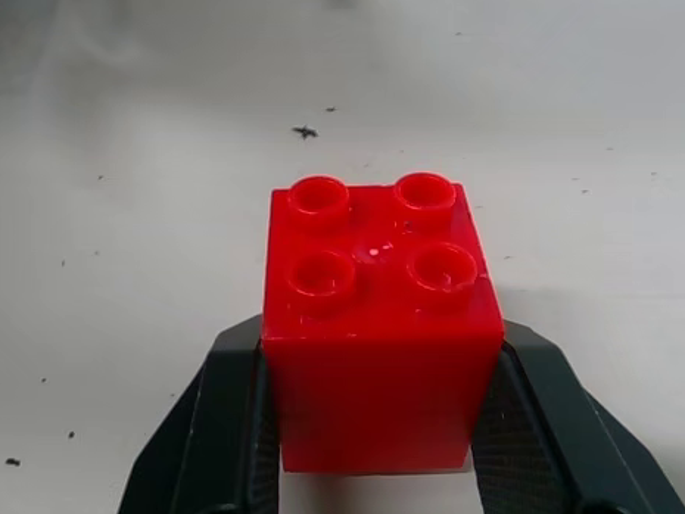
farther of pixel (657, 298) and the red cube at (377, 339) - pixel (657, 298)
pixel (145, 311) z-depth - 11.8 cm
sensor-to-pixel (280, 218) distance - 8.9 cm
